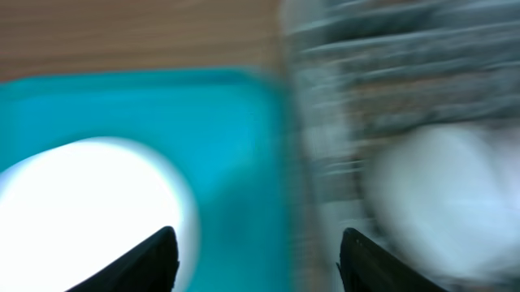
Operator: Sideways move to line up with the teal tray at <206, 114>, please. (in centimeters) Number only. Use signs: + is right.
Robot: -5
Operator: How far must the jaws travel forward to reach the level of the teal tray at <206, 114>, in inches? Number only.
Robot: 8
